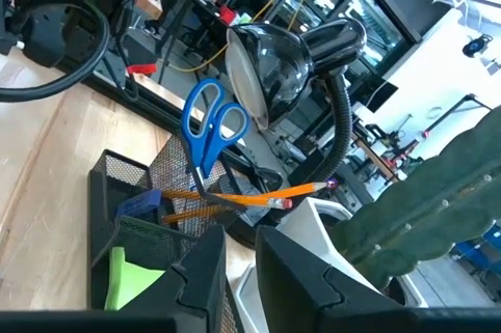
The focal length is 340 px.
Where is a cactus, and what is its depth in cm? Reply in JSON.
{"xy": [482, 181], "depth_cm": 24.1}
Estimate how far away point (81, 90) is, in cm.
47.5
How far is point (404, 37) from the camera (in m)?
4.515
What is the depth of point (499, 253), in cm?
513.1
